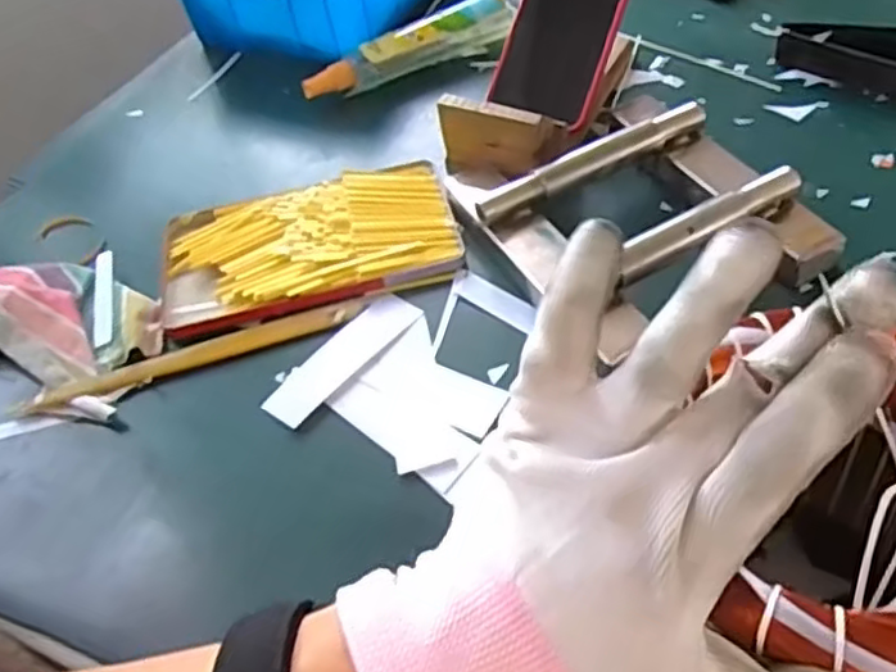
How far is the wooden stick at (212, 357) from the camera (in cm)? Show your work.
Edges: (25, 407), (365, 306)
Physical size ≈ 22.3 cm
Size in pixels = √((365 − 25)² + (407 − 306)²) = 355 px
Focal length ≈ 830 px
Distance from the camera = focal length × physical size ÷ size in pixels = 830 × 22.3 ÷ 355 = 52.1 cm
